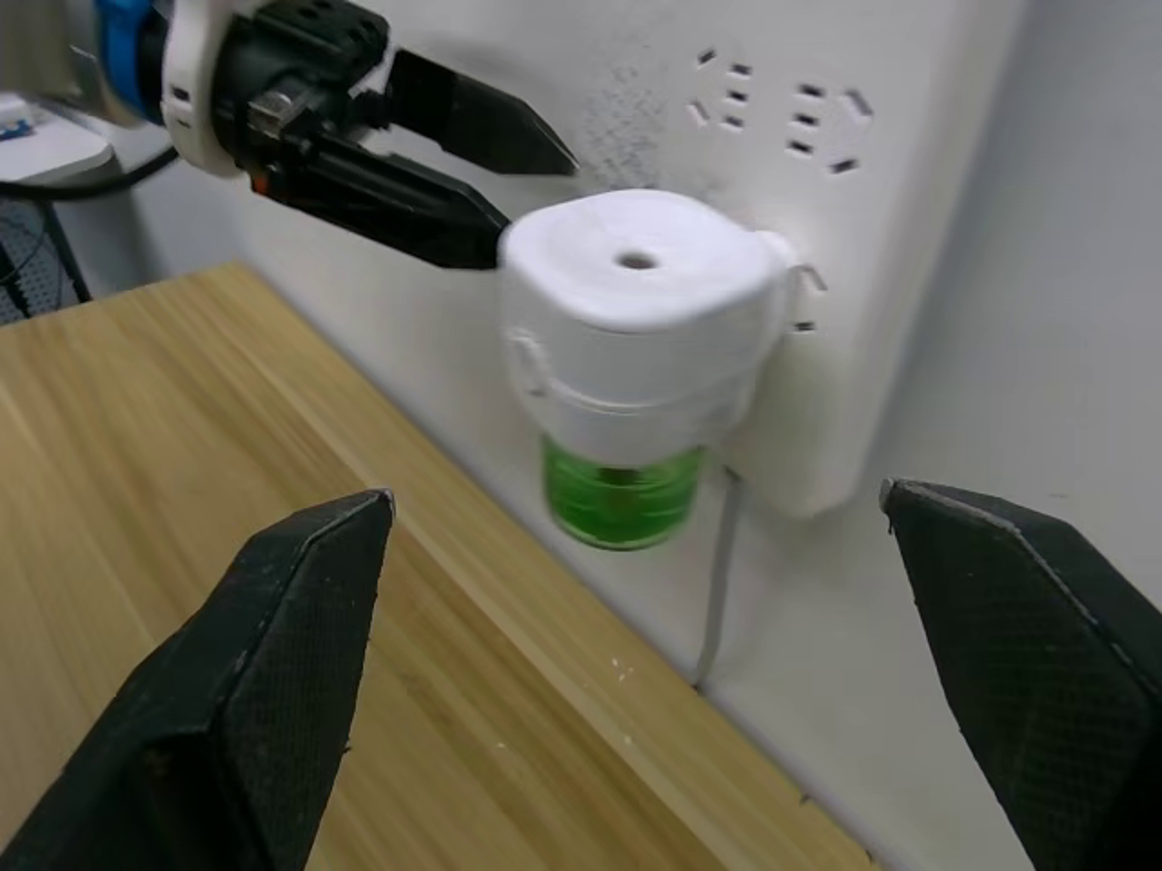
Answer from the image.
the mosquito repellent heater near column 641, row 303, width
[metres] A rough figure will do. Approximately 0.07 metres
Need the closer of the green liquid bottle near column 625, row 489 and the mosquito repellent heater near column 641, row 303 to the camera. The mosquito repellent heater
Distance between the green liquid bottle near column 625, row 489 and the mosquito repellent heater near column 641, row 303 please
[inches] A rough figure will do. Approximately 2 inches
